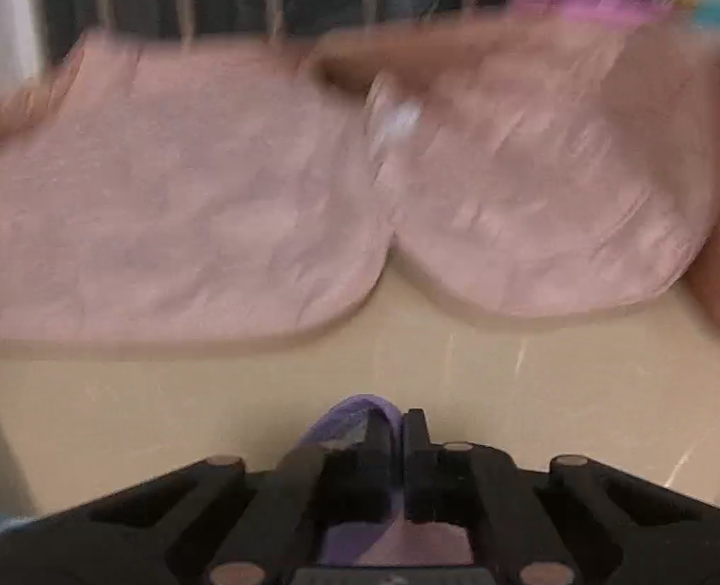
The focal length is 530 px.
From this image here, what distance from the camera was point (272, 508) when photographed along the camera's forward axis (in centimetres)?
7.4

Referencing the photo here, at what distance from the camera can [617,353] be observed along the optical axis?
23.1 cm

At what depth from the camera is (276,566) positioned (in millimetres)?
58

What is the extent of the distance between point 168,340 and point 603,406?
0.203 m

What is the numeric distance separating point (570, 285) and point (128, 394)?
22.6 centimetres

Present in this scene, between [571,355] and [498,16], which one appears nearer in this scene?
[571,355]

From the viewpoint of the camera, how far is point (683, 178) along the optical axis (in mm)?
240

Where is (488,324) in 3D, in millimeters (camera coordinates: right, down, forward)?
(63, 15, 253)

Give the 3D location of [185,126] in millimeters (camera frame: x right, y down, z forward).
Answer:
(-179, -168, 499)

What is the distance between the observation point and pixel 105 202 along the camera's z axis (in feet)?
1.218

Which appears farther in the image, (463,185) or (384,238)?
(463,185)

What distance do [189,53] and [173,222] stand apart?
445 mm

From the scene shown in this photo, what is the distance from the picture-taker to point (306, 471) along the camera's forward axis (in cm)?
8.8

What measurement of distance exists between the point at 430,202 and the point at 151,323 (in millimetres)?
178

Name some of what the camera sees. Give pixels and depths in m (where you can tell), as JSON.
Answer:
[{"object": "beige table", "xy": [538, 372], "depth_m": 0.225}, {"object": "purple hem", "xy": [350, 418]}, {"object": "pink quilted coat", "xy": [149, 208], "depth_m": 0.358}]

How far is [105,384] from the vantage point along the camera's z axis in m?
0.230

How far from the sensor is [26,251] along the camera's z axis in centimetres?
32.3

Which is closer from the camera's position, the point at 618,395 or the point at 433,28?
the point at 618,395
